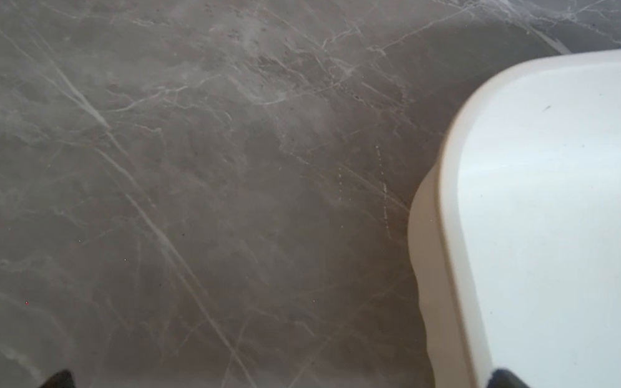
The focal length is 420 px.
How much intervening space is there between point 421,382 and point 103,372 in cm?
12.4

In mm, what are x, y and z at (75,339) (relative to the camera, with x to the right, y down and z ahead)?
(-92, 52, 163)

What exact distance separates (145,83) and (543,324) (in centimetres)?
20.2

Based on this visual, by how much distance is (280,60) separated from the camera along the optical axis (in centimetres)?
20.3

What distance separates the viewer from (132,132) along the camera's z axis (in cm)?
18.5

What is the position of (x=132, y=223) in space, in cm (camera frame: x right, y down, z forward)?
(-7.6, 1.1, 17.6)

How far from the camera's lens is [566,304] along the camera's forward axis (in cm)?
18.9

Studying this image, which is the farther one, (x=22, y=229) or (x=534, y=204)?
(x=534, y=204)

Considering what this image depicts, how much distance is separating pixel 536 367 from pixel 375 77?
0.445 feet

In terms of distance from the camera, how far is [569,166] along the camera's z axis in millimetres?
204

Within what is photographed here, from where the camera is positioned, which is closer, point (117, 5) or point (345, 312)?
point (345, 312)

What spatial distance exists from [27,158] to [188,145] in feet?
0.230

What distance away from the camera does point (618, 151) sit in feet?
0.671

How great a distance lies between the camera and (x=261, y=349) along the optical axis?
0.171 metres

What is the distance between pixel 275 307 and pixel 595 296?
0.137 metres

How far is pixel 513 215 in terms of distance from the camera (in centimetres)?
19.6

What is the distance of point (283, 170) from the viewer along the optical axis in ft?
0.623

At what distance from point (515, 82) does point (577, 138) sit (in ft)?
0.248

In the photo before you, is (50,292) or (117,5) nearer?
(50,292)

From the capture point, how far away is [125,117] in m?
0.187

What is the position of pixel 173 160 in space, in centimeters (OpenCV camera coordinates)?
(-6.2, -1.5, 18.5)
